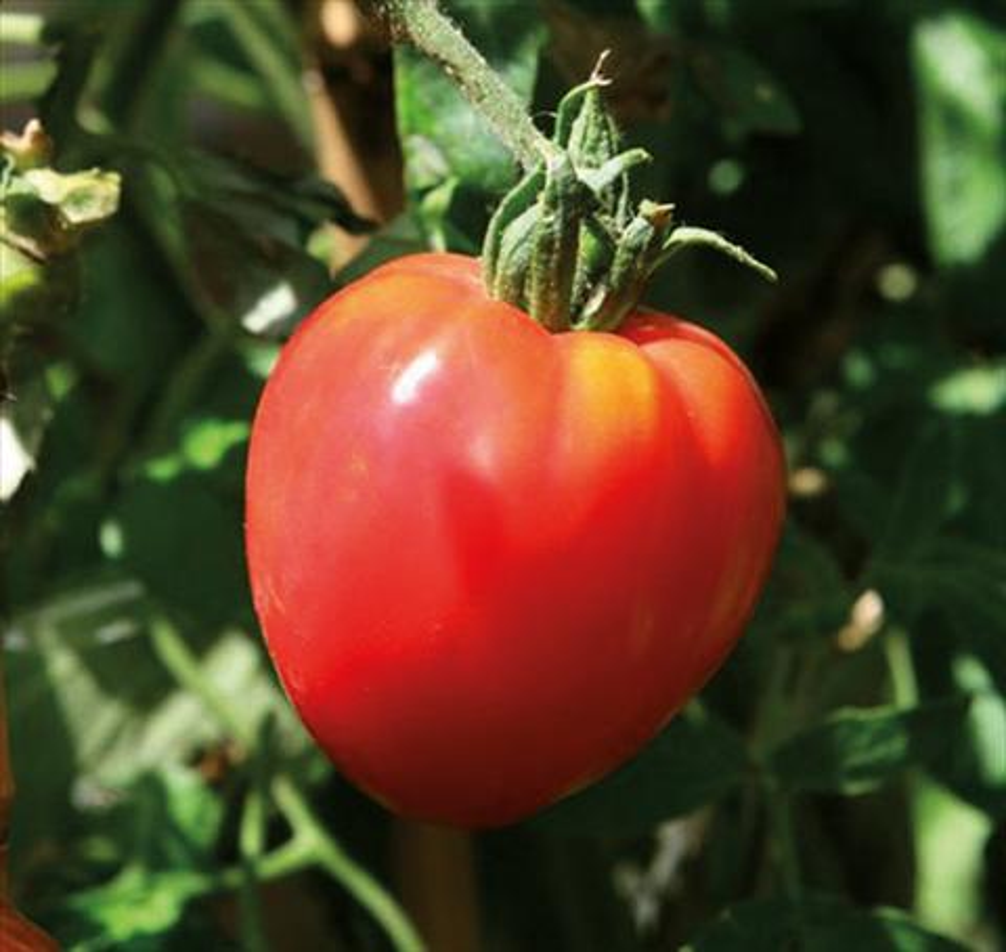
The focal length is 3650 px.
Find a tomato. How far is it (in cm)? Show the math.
Position in the image: (499, 535)
Edges: (340, 766), (654, 313)
Size in the image = √((654 − 340)² + (766 − 313)²) = 551 px
Real size ≈ 8.0 cm
Distance from the camera = focal length × real size / size in the image = 3650 × 8.0 / 551 = 53.0 cm
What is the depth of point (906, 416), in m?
0.775
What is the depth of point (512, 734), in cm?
53.4
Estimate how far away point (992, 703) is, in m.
0.665
